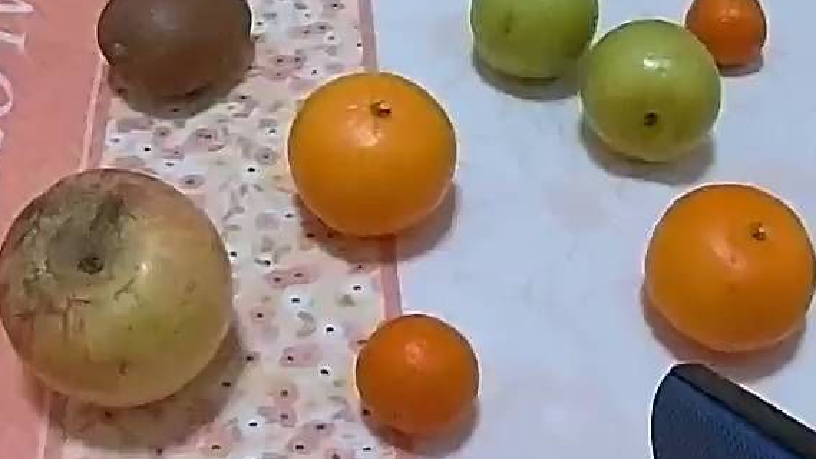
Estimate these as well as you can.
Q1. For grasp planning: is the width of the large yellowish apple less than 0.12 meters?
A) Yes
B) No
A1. A

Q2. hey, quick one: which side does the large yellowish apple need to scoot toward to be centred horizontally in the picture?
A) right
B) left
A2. A

